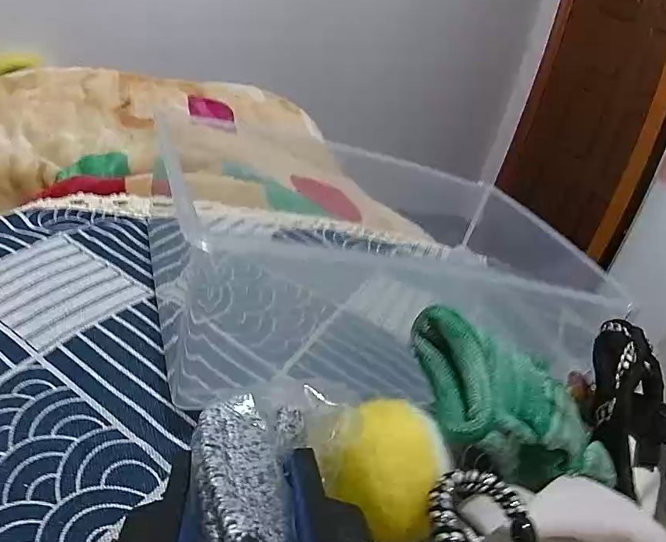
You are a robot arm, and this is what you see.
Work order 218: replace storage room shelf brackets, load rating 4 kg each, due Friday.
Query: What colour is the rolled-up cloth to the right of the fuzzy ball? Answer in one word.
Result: Green
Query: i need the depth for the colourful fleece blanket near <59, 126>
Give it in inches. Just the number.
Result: 22.5
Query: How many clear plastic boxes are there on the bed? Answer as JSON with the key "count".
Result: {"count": 1}
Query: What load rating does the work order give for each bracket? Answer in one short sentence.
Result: Each bracket has a load rating of 4 kg.
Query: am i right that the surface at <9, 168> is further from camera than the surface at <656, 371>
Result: Yes
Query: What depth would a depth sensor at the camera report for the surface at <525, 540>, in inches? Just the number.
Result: 4.7
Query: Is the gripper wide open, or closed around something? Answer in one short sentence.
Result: The gripper is closed around a silvery, textured object.
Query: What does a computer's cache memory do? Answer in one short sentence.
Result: It keeps frequently used data close to the processor so it can be reached quickly.
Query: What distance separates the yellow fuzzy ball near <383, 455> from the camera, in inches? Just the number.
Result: 5.0
